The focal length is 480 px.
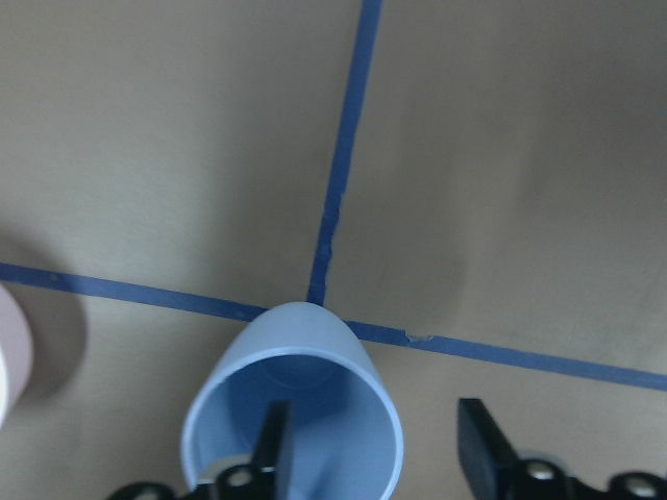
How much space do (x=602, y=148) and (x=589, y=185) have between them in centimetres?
2.1

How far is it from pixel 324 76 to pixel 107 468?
252mm

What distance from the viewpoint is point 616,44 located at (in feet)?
0.817

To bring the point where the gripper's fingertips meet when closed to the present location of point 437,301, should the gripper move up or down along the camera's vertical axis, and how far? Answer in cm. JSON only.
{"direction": "up", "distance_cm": 2.9}

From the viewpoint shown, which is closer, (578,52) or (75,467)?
(578,52)

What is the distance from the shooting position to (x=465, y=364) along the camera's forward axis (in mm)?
277

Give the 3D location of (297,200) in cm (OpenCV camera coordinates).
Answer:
(-2.2, -2.6, 25.6)

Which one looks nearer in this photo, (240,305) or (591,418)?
(240,305)

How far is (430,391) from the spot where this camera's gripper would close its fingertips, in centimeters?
12.8

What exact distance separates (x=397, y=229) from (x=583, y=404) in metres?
0.154

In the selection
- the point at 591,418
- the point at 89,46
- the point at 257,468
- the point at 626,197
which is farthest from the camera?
the point at 591,418

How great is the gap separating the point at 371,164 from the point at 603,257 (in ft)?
0.462

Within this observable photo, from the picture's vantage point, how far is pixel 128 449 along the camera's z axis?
0.277m

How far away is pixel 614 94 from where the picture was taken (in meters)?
0.253

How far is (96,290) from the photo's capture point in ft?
0.850

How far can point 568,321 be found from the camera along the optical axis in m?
0.275

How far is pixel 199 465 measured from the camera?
0.385ft

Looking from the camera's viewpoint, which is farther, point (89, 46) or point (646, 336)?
point (646, 336)

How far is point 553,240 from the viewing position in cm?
26.6

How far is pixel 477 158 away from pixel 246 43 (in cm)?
13.3

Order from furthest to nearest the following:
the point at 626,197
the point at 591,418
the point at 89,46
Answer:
the point at 591,418, the point at 626,197, the point at 89,46

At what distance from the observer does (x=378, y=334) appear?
27.1cm

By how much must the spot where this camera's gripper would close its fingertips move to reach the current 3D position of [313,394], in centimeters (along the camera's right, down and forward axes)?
(-2.5, 2.0, 10.0)

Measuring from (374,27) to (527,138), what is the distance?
9.9 cm

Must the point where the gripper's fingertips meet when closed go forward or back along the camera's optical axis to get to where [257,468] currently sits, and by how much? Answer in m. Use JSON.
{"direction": "back", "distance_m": 0.039}

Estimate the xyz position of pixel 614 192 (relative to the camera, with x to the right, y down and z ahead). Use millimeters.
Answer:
(151, -31, 263)

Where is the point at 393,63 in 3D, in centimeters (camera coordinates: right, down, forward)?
(2.8, -9.5, 24.6)
